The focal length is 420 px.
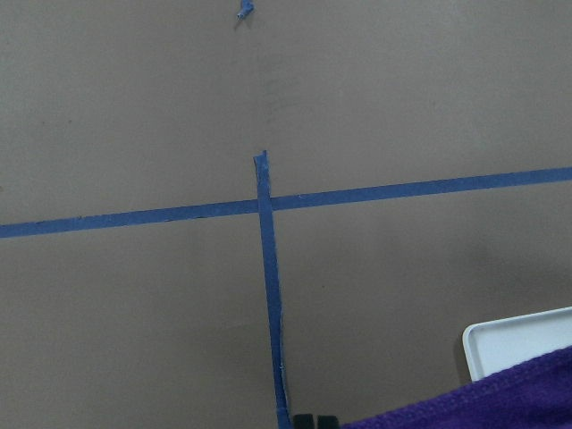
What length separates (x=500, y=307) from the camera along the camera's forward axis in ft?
0.924

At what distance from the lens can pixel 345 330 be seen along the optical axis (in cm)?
28.2

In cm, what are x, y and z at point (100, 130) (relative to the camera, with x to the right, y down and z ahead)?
(-14.3, -6.6, 31.9)

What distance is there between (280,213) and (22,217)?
190 millimetres

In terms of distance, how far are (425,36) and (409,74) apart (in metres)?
0.037

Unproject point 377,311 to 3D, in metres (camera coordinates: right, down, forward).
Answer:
(0.062, 0.065, 0.284)

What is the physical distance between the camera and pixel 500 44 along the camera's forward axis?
326mm

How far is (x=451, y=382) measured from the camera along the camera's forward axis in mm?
272

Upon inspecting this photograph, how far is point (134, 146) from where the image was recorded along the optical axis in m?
0.315

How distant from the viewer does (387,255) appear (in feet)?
0.959

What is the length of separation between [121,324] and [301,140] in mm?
183

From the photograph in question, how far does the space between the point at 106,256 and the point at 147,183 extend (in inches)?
2.37

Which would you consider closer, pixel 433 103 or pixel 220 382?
pixel 220 382

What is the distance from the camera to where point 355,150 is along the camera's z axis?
1.016 ft

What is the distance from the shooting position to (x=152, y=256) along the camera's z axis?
297 mm

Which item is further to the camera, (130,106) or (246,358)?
(130,106)

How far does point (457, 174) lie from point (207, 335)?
0.211 metres

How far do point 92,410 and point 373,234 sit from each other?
8.81 inches

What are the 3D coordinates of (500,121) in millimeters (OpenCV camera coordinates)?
(160, -72, 312)

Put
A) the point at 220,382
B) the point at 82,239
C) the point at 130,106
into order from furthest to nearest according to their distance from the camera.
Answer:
the point at 130,106, the point at 82,239, the point at 220,382

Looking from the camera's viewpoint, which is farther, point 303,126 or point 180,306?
point 303,126

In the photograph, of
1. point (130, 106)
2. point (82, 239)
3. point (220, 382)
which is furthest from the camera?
point (130, 106)

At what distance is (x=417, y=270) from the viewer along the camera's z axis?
0.949 ft
